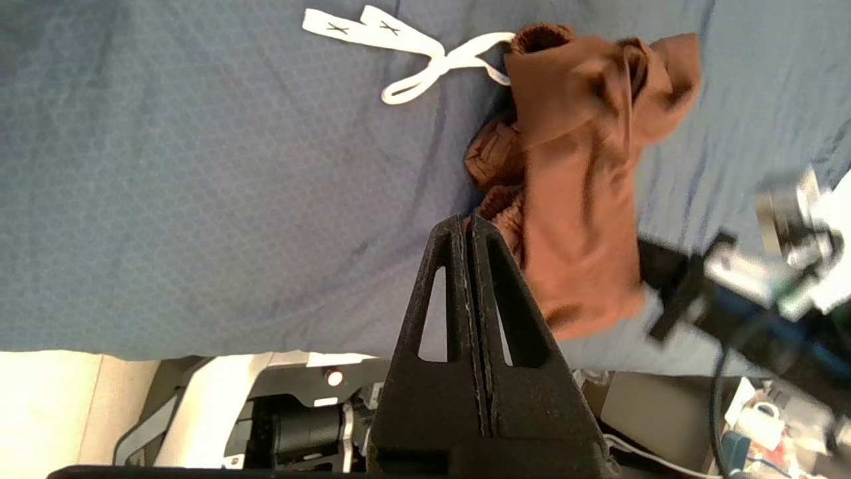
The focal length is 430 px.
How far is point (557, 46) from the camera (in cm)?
33.2
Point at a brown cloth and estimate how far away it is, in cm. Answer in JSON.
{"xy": [604, 94], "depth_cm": 29.0}
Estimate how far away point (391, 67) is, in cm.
29.2
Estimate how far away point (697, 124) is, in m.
0.548
